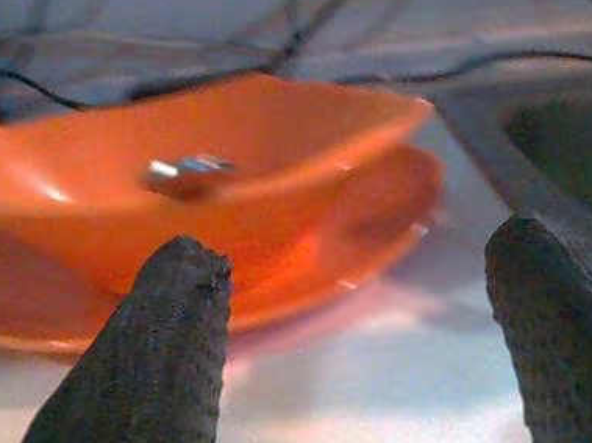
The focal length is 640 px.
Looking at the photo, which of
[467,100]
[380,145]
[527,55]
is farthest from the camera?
[527,55]

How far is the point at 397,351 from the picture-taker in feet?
0.703

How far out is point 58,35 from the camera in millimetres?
597

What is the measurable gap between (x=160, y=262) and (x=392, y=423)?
12.0cm

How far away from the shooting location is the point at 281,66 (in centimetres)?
59.0

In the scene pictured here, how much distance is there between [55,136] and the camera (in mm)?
310

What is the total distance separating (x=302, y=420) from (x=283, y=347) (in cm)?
3.6

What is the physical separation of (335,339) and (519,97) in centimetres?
36.0

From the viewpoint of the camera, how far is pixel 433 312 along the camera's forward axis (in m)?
0.231

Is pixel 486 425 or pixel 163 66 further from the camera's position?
pixel 163 66

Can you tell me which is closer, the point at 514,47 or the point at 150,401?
the point at 150,401

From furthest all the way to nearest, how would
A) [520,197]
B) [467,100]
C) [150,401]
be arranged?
[467,100] → [520,197] → [150,401]

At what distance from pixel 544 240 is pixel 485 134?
364mm

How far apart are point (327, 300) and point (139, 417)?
0.172 m

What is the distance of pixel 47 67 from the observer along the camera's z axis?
0.606 metres

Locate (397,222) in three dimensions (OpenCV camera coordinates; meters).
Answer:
(0.045, 0.001, 0.274)

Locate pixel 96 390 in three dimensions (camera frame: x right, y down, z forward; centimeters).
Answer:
(-2.1, 1.8, 6.6)

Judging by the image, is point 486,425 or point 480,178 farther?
point 480,178

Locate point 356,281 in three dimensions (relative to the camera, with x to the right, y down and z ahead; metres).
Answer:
(0.023, 0.023, 0.240)

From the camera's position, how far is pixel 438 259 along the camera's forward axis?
26.6 centimetres

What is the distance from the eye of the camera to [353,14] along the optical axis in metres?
0.584

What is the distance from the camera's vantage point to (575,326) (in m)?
0.072

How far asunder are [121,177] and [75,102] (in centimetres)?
32.3
